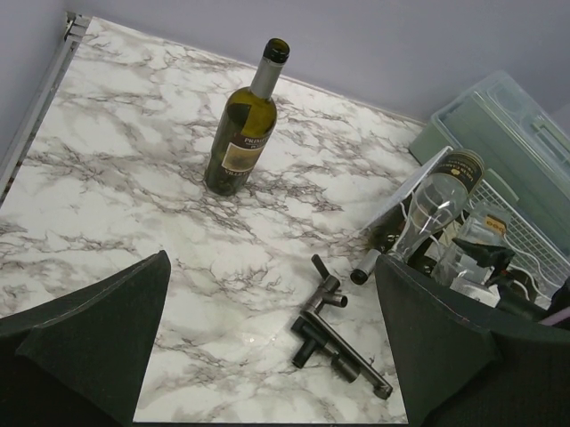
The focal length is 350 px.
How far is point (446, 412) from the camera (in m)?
0.085
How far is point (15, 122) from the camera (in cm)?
54.6
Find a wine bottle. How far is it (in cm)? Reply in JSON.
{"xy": [246, 124], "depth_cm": 47.1}
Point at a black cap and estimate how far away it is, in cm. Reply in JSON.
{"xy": [276, 52], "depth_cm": 39.4}
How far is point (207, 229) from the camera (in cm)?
58.1
